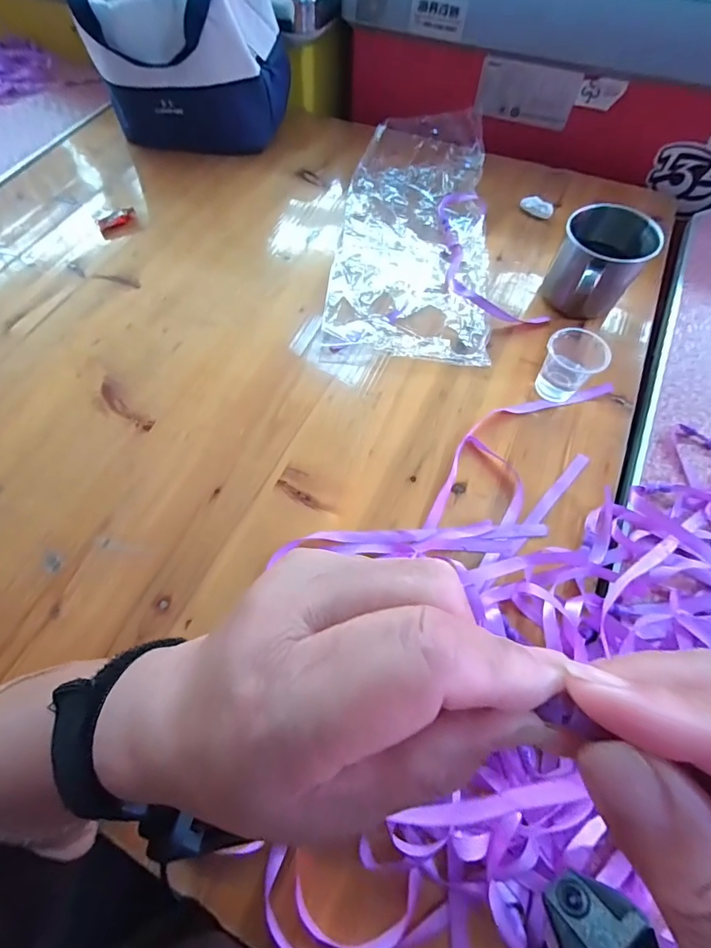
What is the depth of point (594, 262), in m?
0.410
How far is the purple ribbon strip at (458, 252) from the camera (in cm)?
51.0
